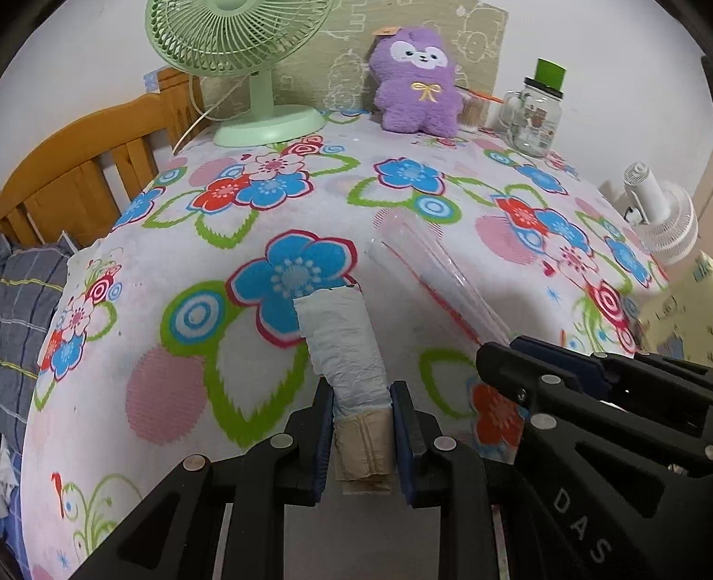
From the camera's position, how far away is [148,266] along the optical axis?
0.604 ft

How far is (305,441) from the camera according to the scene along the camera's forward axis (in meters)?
0.076

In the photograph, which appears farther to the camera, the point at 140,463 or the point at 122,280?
the point at 122,280

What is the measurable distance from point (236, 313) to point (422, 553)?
0.522ft

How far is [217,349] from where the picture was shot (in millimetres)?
144

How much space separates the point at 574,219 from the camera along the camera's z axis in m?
0.270

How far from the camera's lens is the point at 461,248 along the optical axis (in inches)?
8.18

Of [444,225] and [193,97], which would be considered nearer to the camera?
[444,225]

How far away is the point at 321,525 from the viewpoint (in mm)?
90

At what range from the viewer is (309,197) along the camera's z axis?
24.5 centimetres

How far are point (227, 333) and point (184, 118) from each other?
19.30 inches

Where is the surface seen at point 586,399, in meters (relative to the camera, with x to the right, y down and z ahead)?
(0.069, 0.031, 0.061)

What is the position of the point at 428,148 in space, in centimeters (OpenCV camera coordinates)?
(9.5, -19.1, 34.7)

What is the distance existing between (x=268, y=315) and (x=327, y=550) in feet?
0.414

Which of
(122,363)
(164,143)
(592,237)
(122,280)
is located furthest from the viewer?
(164,143)

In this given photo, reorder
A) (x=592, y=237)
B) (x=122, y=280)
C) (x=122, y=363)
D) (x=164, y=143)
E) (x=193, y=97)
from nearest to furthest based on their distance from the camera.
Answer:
(x=122, y=363)
(x=122, y=280)
(x=592, y=237)
(x=193, y=97)
(x=164, y=143)

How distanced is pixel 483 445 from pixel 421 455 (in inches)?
2.70

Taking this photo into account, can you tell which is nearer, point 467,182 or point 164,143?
point 467,182

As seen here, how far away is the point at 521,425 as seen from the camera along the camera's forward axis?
0.120 metres

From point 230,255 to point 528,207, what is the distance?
0.296m

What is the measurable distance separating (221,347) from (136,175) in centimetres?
59.4

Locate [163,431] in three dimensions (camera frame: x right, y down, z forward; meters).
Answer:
(-0.099, 0.069, 0.109)

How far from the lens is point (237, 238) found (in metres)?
0.206
